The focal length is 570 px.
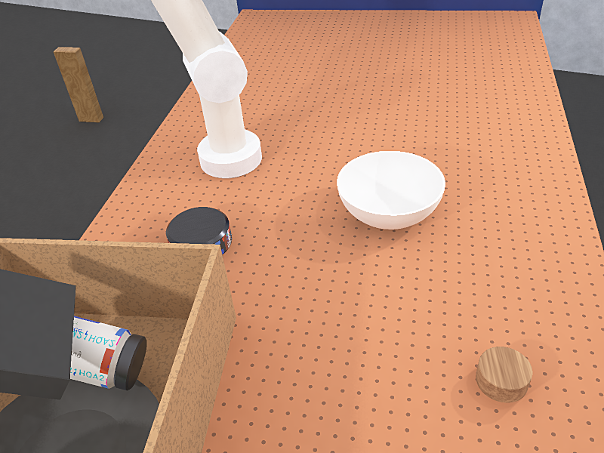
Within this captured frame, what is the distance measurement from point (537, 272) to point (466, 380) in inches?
7.45

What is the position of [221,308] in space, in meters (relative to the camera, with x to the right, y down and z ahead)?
(-0.087, 0.088, 0.618)

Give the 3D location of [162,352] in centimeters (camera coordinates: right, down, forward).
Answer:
(-15.8, 14.3, 65.0)

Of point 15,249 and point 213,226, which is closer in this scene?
point 15,249

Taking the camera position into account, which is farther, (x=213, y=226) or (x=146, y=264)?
(x=213, y=226)

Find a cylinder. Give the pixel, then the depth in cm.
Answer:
[503,374], 57.3 cm

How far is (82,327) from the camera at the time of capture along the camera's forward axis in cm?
57.3

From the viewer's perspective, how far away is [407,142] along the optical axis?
942mm

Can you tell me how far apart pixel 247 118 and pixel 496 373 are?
0.644 metres

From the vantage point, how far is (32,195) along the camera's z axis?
2.061m

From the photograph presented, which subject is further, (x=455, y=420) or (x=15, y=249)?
(x=15, y=249)

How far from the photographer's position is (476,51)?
1174mm

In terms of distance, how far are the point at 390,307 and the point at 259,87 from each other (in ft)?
1.982

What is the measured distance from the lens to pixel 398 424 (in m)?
0.567

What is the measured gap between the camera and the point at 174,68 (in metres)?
2.777

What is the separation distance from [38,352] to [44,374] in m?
0.026

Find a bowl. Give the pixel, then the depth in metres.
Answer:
[390,189], 0.838 metres

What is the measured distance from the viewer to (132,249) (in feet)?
2.021

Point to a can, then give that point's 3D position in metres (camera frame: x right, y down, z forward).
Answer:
(200, 228), at (-0.135, 0.003, 0.759)

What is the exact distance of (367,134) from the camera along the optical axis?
3.174ft
